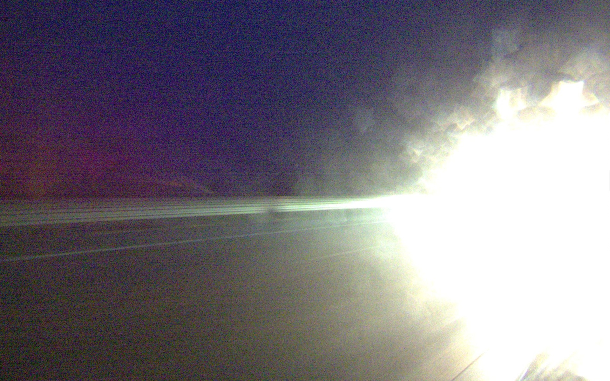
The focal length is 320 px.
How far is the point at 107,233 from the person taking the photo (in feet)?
34.2

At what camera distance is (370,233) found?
34.3 feet

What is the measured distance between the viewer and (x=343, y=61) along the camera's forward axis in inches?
47.3

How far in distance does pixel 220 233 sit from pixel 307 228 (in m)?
3.32

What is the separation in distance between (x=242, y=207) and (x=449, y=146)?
12.0 metres

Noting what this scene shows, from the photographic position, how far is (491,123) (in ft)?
7.77

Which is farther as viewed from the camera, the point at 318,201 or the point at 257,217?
the point at 318,201

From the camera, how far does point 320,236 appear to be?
963 cm

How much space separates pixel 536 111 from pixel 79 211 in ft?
38.4

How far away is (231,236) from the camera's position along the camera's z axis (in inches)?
374

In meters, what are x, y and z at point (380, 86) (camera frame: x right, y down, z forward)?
(0.27, -0.33, 1.08)

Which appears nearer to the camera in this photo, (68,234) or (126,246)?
(68,234)

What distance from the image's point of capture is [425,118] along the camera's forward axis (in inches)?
114

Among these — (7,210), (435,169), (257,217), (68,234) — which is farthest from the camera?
(257,217)

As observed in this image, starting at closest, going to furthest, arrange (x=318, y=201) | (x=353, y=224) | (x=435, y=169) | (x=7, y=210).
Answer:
(x=435, y=169) → (x=7, y=210) → (x=353, y=224) → (x=318, y=201)

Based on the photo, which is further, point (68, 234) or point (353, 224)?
point (353, 224)

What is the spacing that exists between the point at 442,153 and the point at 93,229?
36.7 ft

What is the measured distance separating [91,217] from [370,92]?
37.9 ft

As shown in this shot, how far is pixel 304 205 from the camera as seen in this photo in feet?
53.4

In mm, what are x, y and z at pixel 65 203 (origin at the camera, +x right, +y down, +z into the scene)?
(-7285, 499, 9780)

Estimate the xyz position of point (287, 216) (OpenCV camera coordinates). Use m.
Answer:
(-0.67, 1.41, 15.65)

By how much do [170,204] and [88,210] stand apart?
8.41 feet

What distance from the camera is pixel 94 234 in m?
10.2
